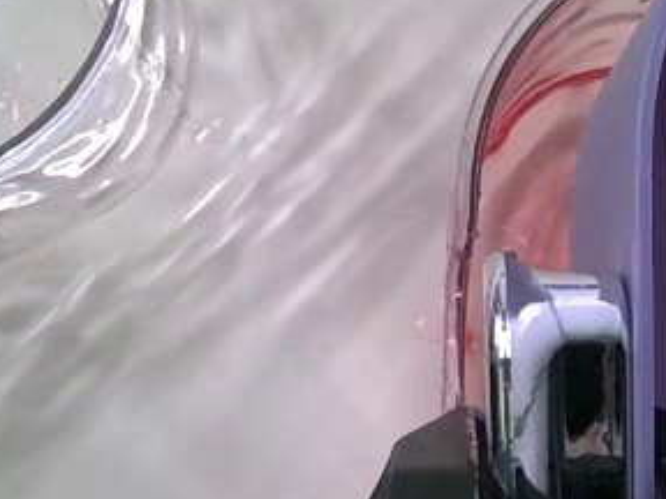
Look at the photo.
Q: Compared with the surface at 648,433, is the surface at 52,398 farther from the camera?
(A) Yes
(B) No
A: A
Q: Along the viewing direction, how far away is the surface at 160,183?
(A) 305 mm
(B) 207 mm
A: B
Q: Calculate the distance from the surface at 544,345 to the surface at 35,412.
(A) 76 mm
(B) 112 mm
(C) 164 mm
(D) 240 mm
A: C
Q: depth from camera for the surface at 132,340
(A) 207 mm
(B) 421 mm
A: A
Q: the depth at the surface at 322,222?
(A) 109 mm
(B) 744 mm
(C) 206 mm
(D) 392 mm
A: C
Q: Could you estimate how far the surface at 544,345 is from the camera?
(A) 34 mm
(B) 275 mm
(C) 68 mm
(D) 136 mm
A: C
